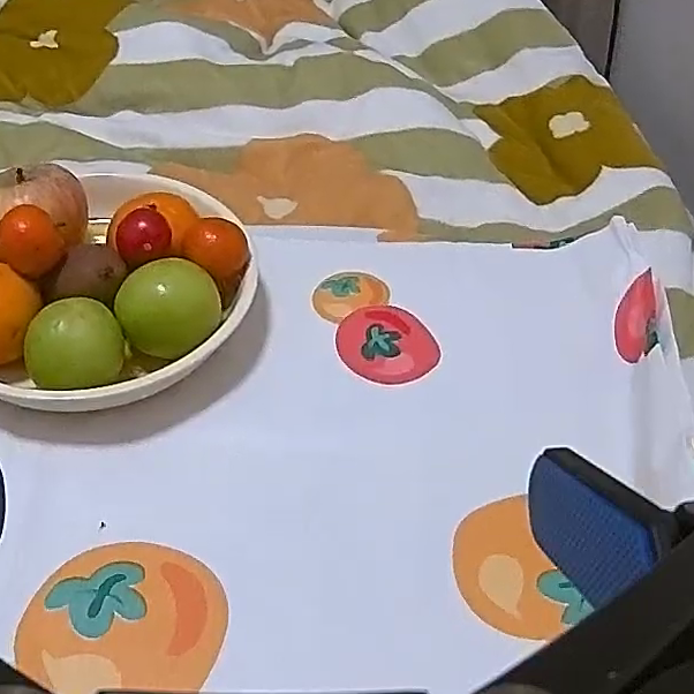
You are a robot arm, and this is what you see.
1. Which way would a fan aimed from the apple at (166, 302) at the red fruit at (384, 344) push the air, left or right as seen by the camera?
Right.
2. After a quarter turn counterclockwise, is the apple below or above the red fruit at (384, 344)?
Below.
